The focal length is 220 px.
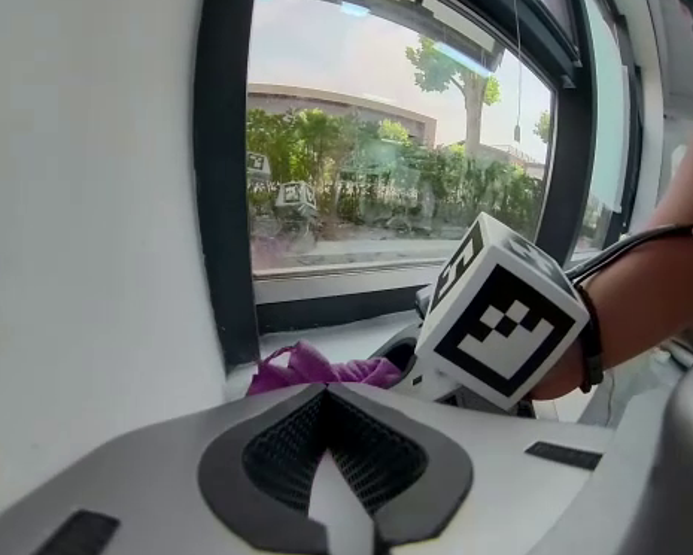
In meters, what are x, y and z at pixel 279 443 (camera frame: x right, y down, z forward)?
(-0.022, 0.059, 0.067)

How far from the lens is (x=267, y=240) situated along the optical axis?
341 millimetres

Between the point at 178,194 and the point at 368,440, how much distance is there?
6.72 inches

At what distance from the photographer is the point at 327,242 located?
1.269 ft

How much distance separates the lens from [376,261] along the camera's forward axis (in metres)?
0.442

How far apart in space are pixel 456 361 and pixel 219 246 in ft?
0.639

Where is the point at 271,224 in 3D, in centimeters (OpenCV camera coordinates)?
(-11.6, -8.4, 33.5)

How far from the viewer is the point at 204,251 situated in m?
0.176

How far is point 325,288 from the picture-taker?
0.334 m

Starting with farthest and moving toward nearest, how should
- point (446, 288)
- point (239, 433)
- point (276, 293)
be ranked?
point (276, 293) > point (446, 288) > point (239, 433)

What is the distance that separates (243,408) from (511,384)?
121mm

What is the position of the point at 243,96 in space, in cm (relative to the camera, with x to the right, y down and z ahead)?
(-7.8, -14.4, 13.7)

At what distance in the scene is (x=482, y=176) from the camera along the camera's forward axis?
47.3 cm

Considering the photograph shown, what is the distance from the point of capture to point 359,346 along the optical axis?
1.001ft

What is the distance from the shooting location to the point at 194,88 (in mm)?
119

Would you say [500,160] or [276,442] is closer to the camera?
[276,442]

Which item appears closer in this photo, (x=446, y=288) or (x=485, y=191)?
(x=446, y=288)

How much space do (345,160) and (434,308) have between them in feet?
0.998

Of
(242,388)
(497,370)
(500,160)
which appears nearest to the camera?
(497,370)

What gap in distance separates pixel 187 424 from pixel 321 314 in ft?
0.854

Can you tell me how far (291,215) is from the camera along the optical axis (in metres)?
0.344

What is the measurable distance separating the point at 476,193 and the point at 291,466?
1.948ft

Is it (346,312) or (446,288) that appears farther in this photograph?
(346,312)
